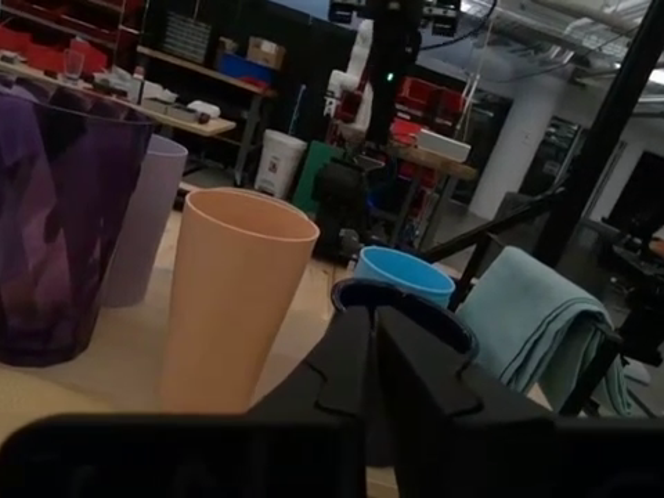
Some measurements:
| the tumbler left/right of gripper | Left. |
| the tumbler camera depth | 9.6 inches. |
